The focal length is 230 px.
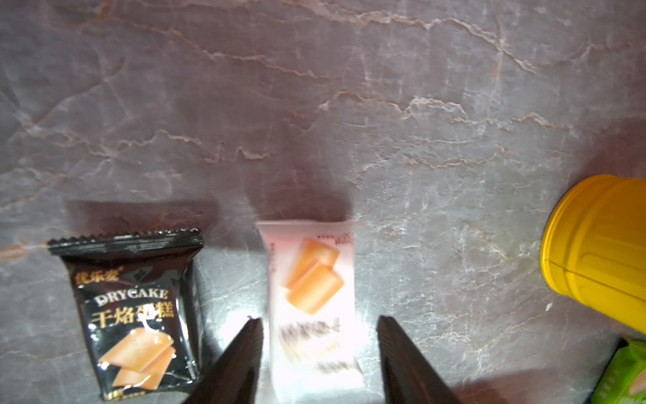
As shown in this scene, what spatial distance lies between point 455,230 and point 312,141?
0.355ft

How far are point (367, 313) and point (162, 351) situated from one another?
0.365 ft

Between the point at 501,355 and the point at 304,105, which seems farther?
the point at 501,355

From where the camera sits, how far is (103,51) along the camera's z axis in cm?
9.3

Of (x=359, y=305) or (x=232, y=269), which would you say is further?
(x=359, y=305)

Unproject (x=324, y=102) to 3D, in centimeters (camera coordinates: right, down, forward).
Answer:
(0.2, -4.7, 11.6)

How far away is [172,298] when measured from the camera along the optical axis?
0.101 metres

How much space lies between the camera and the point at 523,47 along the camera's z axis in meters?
0.136

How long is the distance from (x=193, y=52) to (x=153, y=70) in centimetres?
1.8

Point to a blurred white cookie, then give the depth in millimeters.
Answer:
[314,307], 117 millimeters

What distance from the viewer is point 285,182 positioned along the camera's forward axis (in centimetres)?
11.9

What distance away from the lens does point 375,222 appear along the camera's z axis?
135 mm

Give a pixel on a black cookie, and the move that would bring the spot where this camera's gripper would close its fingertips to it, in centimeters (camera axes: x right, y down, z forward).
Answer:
(137, 314), offset (-8.0, -0.4, 0.4)

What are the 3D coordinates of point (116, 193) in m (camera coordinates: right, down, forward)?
(-0.092, -0.003, 0.103)

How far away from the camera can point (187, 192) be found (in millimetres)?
109

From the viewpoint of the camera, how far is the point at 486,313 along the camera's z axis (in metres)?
0.170

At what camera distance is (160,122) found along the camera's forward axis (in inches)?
4.00

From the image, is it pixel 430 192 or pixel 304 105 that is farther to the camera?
pixel 430 192

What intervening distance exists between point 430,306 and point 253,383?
12.4 centimetres
